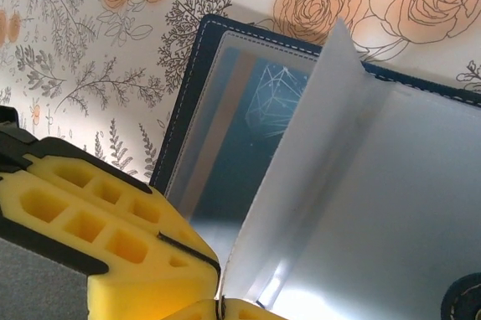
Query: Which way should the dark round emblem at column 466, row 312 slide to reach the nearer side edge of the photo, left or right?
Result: right
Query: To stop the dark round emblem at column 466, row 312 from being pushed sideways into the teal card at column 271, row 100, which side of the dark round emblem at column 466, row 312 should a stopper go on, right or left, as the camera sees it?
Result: left
